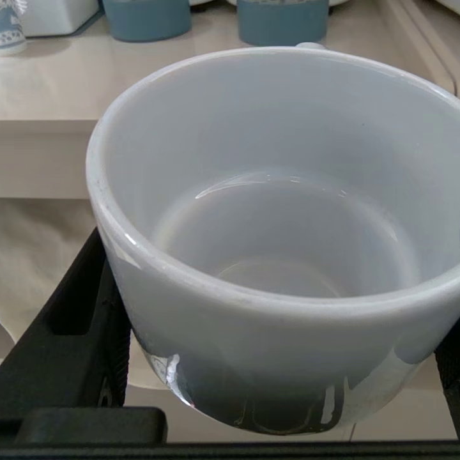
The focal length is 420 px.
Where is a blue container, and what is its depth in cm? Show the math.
Position in the image: (144, 20)
Endpoints: (108, 21), (190, 21)
Apparent span = 190 - 108 = 82 px
Physical span ~ 11.1 cm
Distance = focal length * physical span / apparent span = 420 * 11.1 / 82 = 56.9 cm
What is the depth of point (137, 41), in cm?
56.2
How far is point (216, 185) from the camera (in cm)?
13.2
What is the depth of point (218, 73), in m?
0.112
